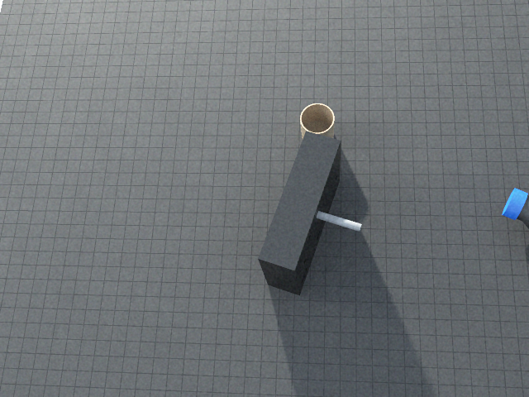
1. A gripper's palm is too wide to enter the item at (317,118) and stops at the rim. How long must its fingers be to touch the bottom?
0.04 meters
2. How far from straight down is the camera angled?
22°
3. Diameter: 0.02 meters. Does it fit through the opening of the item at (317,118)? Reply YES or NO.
YES
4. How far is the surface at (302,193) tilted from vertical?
90°
